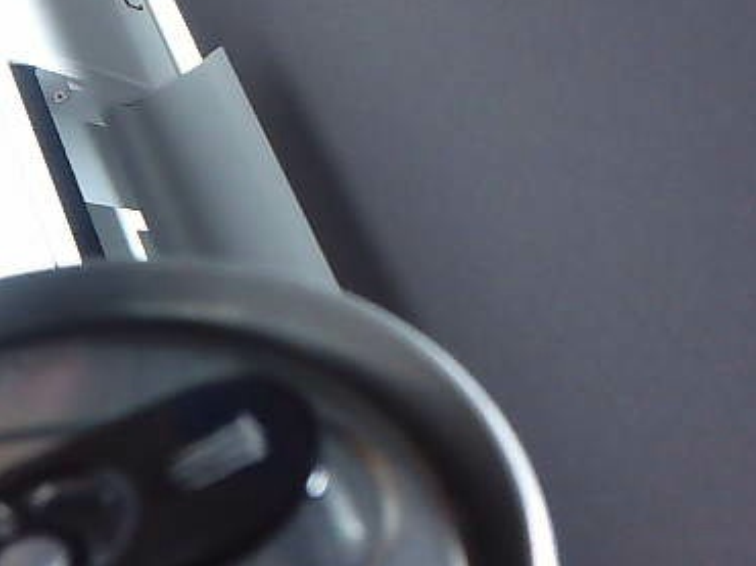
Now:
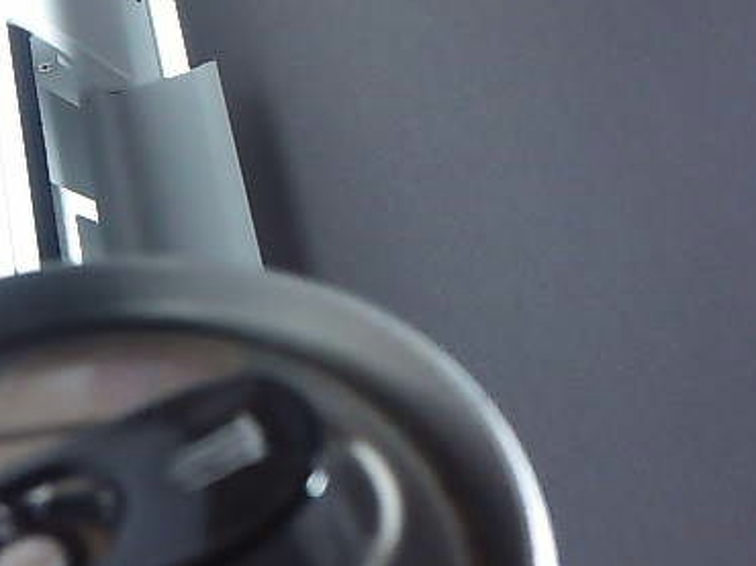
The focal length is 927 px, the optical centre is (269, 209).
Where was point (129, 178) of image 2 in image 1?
[167, 183]
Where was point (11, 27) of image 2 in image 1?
[14, 67]
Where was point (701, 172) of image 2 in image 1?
[739, 27]
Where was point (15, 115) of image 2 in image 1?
[36, 148]
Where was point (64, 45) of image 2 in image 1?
[71, 70]
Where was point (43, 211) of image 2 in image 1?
[83, 229]
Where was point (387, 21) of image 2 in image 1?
out of view
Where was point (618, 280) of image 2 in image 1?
[677, 161]
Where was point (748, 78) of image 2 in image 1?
out of view
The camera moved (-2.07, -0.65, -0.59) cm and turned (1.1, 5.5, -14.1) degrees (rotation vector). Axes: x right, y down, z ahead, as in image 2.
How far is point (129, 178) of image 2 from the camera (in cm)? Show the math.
In image 1: (167, 183)
Lens distortion: small
Corrected for the turn = (167, 183) rotated by (-1.1, -5.5, 14.1) degrees = (84, 165)
Parallax in x = 84 − 129 = -45 px
Pixels from centre = 84 − 269 = -185 px
Depth = (focal length × move right − pixels from centre × move ahead) / parallax = (927 × (-2.07) − (-185) × (-0.59)) / (-45) = (-1918.89 − 109.15) / (-45) = -2028.04 / (-45) = 45.1 cm
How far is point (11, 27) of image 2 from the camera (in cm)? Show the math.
In image 1: (14, 67)
Lens distortion: small
Corrected for the turn = (14, 67) rotated by (-1.1, -5.5, 14.1) degrees = (-41, 11)
Parallax in x = -41 − 11 = -52 px
Pixels from centre = -41 − 269 = -310 px
Depth = (focal length × move right − pixels from centre × move ahead) / parallax = (927 × (-2.07) − (-310) × (-0.59)) / (-52) = (-1918.89 − 182.9) / (-52) = -2101.79 / (-52) = 40.4 cm
